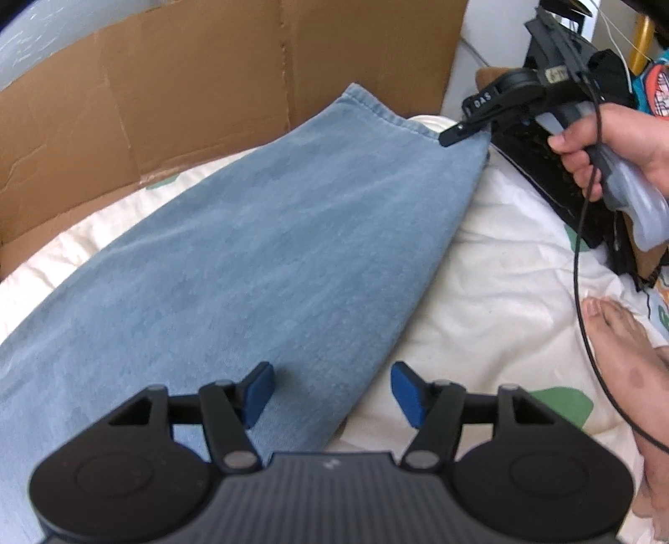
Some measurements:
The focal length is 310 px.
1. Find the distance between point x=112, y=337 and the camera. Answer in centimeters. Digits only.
17.3
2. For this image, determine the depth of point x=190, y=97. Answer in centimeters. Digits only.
26.9
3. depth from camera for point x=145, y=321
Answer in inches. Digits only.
7.2
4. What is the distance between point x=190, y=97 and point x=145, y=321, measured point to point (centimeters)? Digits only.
25.2
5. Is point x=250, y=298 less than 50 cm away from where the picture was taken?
Yes.
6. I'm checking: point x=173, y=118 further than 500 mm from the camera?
No.
